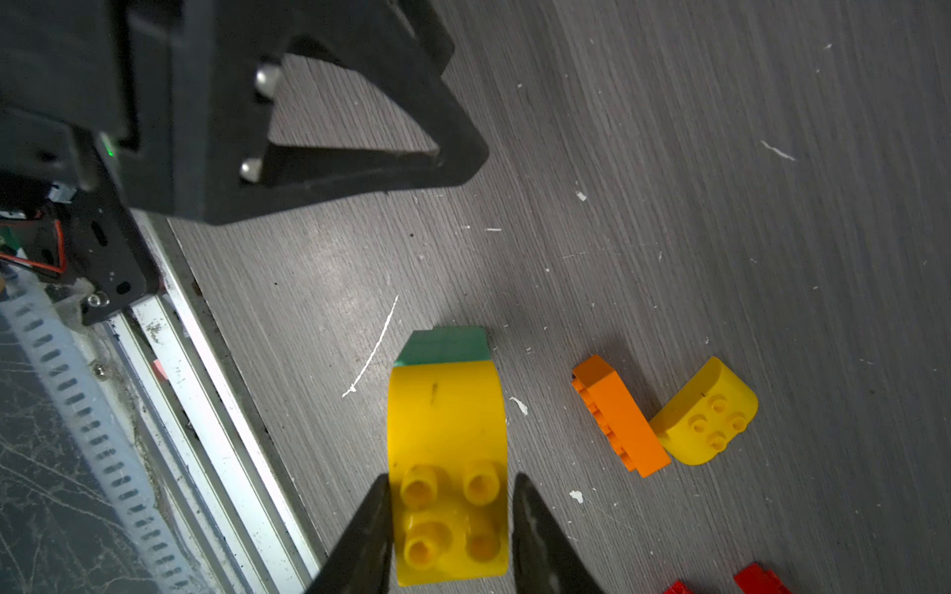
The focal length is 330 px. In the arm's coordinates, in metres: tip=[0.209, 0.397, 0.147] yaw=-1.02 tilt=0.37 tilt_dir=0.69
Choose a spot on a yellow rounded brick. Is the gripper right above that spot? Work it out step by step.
Yellow rounded brick: pixel (445, 421)
Where the gripper would land: (461, 489)
Gap right in the image ~ -0.004 m
Gap up in the image ~ 0.020 m
Image right, in the arm's axes = (cos(yaw), sin(yaw)) = (cos(-1.02), sin(-1.02)) = (0.523, -0.852)
Image up, in the arm's axes = (-sin(yaw), cos(yaw)) = (0.852, 0.523)
Move = gap right * image right + gap up * image up = -0.004 * (0.523, -0.852) + 0.020 * (0.852, 0.523) = (0.015, 0.014) m
New position = tip + move = (0.209, 0.397) + (0.015, 0.014) = (0.224, 0.411) m
Length of the move = sqrt(0.015**2 + 0.014**2) = 0.021 m
Lined up (within 0.02 m)? 0.021 >= 0.02, so no
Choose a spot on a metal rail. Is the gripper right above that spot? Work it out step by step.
Metal rail: pixel (222, 388)
Where the gripper would land: (461, 489)
Gap right in the image ~ -0.177 m
Gap up in the image ~ -0.024 m (measured parallel to the ground, though from here the point appears above the landing spot)
Image right, in the arm's axes = (cos(yaw), sin(yaw)) = (cos(-1.02), sin(-1.02)) = (0.523, -0.852)
Image up, in the arm's axes = (-sin(yaw), cos(yaw)) = (0.852, 0.523)
Move = gap right * image right + gap up * image up = -0.177 * (0.523, -0.852) + (-0.024) * (0.852, 0.523) = (-0.113, 0.138) m
New position = tip + move = (0.209, 0.397) + (-0.113, 0.138) = (0.096, 0.535) m
Length of the move = sqrt((-0.113)**2 + 0.138**2) = 0.178 m
Lined up (within 0.02 m)? 0.178 >= 0.02, so no
